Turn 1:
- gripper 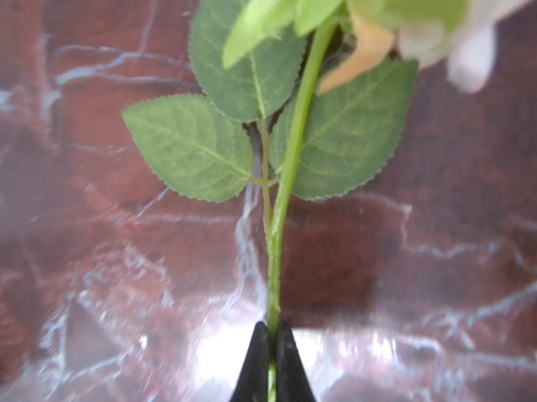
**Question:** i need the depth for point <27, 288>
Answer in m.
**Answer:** About 0.132m.

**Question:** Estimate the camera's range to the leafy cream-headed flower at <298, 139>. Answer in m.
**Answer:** That's 0.080m.

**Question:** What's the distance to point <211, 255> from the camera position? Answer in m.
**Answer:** Approximately 0.104m.

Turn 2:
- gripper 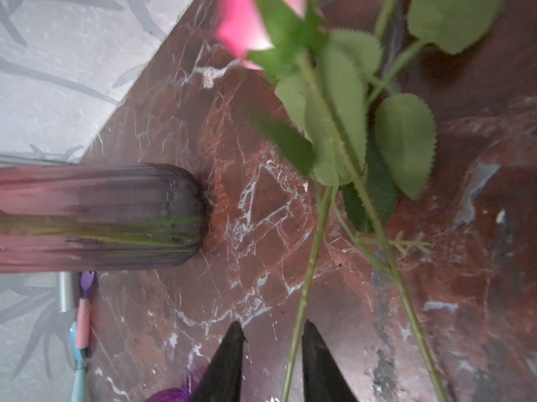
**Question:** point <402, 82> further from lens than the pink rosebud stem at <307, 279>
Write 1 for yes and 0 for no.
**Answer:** 0

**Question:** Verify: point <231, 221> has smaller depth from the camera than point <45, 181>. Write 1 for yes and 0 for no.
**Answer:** 0

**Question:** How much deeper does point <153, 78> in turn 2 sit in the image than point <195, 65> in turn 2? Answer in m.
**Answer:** Point <153, 78> in turn 2 is farther by 0.069m.

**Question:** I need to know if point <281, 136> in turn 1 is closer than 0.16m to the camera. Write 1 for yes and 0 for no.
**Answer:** 1

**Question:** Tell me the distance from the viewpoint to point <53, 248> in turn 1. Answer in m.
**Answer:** I'd say 0.123m.

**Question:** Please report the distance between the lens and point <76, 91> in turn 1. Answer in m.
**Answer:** 0.106m.

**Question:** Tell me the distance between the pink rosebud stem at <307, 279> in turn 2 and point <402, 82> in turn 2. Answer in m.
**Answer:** About 0.130m apart.

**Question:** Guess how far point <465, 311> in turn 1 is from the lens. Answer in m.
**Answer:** It's 0.085m away.

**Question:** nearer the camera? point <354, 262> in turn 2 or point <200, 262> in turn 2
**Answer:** Point <354, 262> in turn 2 is in front.

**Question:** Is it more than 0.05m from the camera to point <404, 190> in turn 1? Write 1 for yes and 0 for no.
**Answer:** 1

